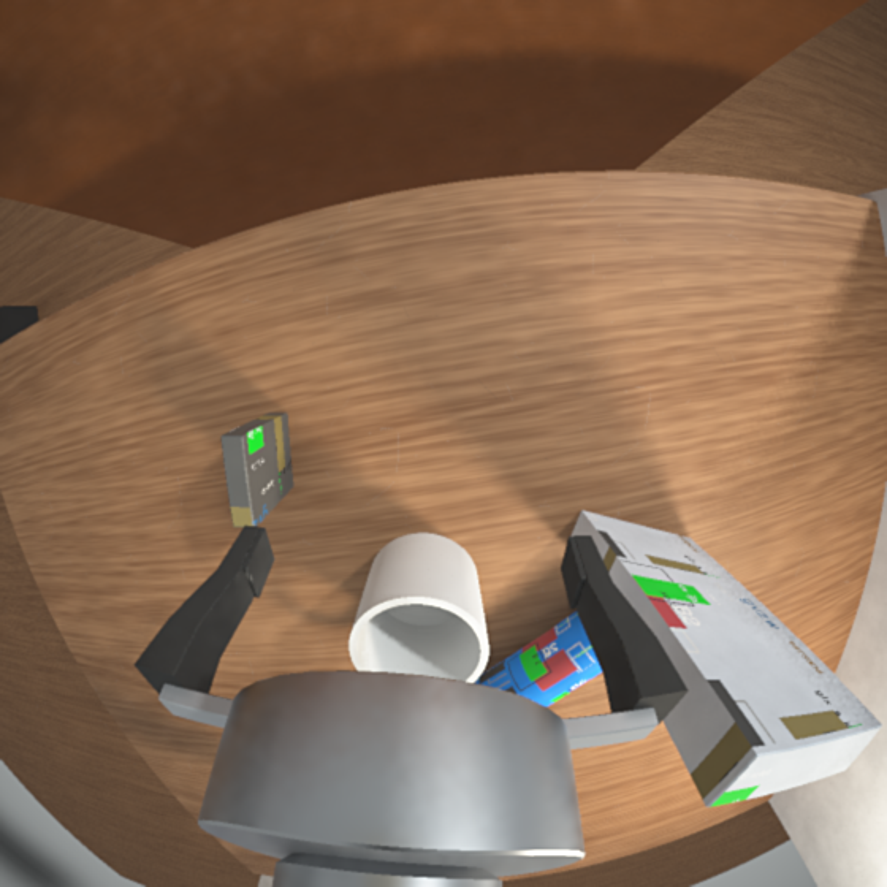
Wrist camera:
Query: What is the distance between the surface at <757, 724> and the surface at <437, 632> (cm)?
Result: 24.1
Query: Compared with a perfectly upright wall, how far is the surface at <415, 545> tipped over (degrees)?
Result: 1
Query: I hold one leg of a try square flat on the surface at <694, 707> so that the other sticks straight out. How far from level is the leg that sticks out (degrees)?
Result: 0
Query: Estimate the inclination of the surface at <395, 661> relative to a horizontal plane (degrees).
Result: 90
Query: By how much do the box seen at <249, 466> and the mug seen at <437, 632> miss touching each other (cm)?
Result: 7.8
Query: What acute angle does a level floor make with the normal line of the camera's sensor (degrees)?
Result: 76
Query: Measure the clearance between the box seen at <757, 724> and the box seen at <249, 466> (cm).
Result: 20.6
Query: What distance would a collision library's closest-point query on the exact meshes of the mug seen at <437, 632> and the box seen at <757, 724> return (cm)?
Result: 7.0
